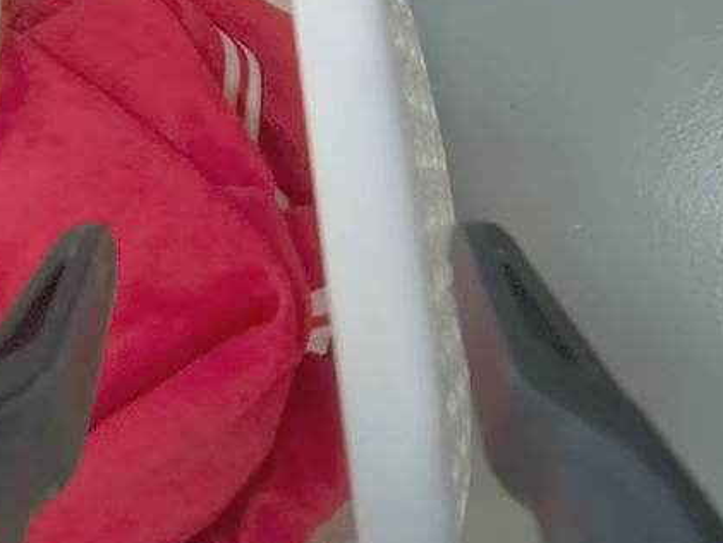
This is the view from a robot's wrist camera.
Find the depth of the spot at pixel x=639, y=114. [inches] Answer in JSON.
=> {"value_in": 8.3}
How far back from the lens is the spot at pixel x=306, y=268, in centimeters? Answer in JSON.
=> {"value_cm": 17.1}
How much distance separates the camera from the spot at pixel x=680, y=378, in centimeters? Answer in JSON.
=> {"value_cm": 21.7}
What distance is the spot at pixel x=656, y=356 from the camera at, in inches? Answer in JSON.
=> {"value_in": 8.5}
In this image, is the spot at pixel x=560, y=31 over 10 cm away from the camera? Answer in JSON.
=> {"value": true}
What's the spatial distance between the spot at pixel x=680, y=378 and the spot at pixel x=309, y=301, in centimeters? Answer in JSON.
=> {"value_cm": 9.9}
